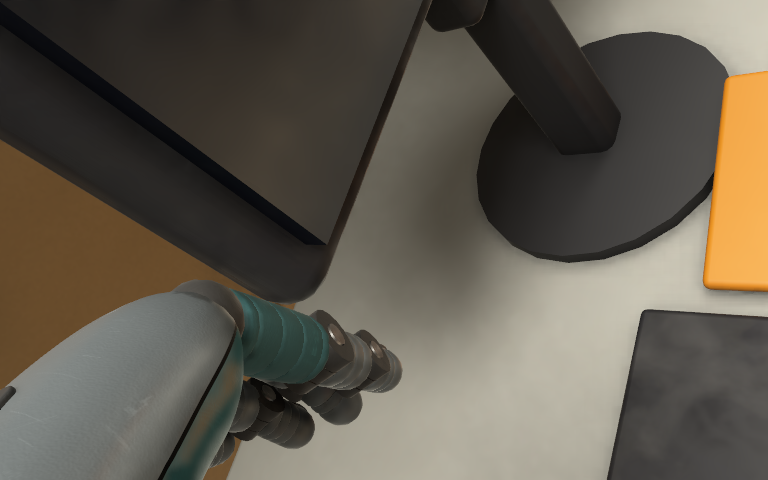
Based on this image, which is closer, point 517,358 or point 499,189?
point 517,358

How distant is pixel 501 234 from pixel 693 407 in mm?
216

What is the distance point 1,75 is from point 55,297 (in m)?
0.872

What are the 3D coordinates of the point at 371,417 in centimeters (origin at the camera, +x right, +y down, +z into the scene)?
(-1.1, 15.0, 61.3)

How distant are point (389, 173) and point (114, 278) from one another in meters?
0.547

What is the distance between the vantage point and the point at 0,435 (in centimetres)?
9.1

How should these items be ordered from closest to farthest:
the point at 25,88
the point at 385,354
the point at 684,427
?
1. the point at 385,354
2. the point at 25,88
3. the point at 684,427

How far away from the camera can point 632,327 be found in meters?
0.512

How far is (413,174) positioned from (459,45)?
0.547 feet

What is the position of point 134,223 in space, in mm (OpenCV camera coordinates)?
(-385, -25, 1117)

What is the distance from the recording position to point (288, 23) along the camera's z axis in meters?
0.306

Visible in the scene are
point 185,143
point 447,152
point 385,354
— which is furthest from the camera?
point 447,152

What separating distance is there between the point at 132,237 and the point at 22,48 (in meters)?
0.919

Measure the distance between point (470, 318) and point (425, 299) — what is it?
0.179ft

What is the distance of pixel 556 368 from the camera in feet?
1.744

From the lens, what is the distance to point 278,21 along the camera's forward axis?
302mm

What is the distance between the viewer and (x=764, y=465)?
1.337ft

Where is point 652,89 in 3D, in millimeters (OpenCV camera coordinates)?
(215, -121, 581)

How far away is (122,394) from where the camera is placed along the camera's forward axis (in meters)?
0.101

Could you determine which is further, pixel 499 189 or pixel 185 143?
pixel 499 189

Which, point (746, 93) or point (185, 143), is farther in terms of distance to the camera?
point (746, 93)

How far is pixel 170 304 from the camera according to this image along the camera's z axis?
5.00 inches

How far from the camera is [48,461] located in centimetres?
8.6
